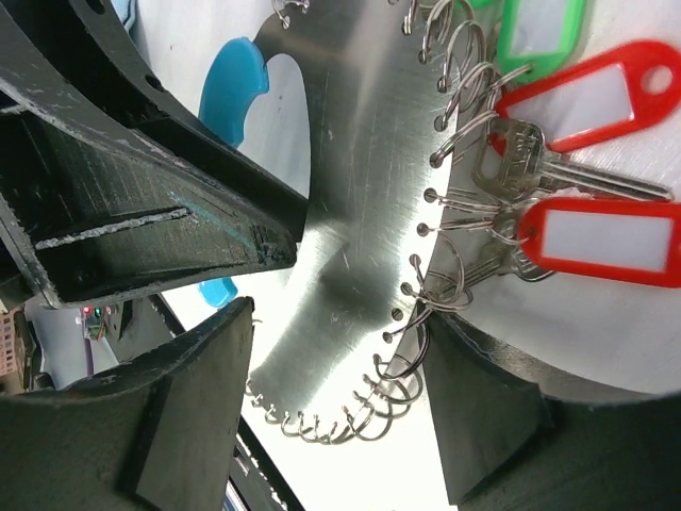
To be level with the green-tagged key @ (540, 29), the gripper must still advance 44 mm.
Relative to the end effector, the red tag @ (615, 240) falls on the right.
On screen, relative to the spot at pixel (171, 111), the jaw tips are lower.
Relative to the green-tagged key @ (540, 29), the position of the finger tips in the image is lower.
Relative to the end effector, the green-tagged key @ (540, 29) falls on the right.
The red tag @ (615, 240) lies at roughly 113 mm from the camera.
